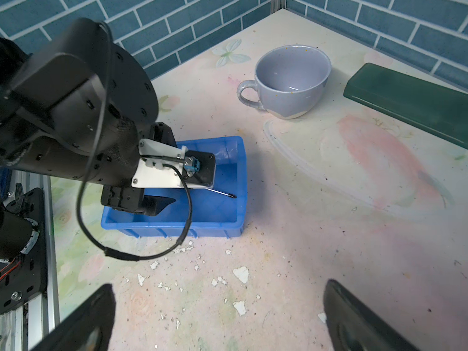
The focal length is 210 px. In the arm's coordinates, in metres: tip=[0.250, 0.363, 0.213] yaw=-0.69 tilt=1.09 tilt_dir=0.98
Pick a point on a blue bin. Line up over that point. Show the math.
Blue bin: pixel (217, 214)
Where the gripper would land: (245, 315)
Gap right in the picture ≈ -0.031 m
Gap up in the picture ≈ 0.125 m
Picture right, in the arm's axes = (cos(yaw), sin(yaw)) = (cos(-0.69), sin(-0.69)) = (0.771, -0.637)
Picture up, in the arm's axes = (-sin(yaw), cos(yaw)) = (0.637, 0.771)
Move = gap right × picture right + gap up × picture up = -0.031 × (0.771, -0.637) + 0.125 × (0.637, 0.771) = (0.056, 0.116) m
Target = tip + move = (0.250, 0.363) + (0.056, 0.116) = (0.306, 0.479) m
Distance to move = √(0.056² + 0.116²) = 0.129 m
Lined up to begin with (within 0.02 m)? 0.129 ≥ 0.02, so no
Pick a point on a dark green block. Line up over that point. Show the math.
Dark green block: pixel (462, 118)
Where the gripper would land: (245, 315)
Gap right in the picture ≈ 0.339 m
Gap up in the picture ≈ 0.219 m
Picture right, in the arm's axes = (cos(yaw), sin(yaw)) = (cos(-0.69), sin(-0.69)) = (0.771, -0.637)
Picture up, in the arm's axes = (-sin(yaw), cos(yaw)) = (0.637, 0.771)
Move = gap right × picture right + gap up × picture up = 0.339 × (0.771, -0.637) + 0.219 × (0.637, 0.771) = (0.401, -0.047) m
Target = tip + move = (0.250, 0.363) + (0.401, -0.047) = (0.651, 0.316) m
Distance to move = √(0.401² + (-0.047)²) = 0.404 m
Lined up to begin with (within 0.02 m)? 0.404 ≥ 0.02, so no
